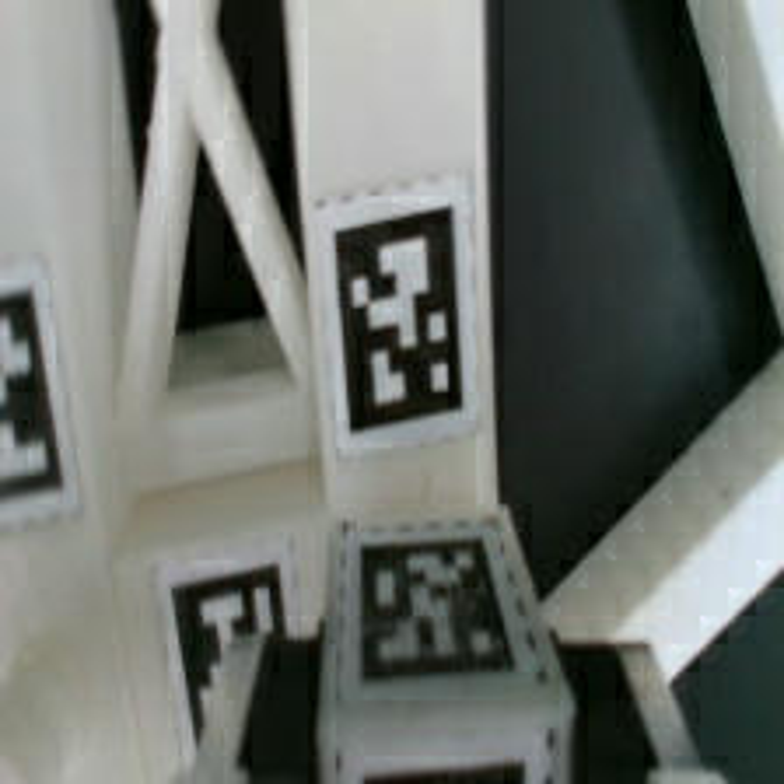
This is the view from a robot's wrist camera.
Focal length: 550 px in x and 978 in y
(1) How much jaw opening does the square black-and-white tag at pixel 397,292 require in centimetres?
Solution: 2.4
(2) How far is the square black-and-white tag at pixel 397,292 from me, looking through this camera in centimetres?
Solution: 9.1
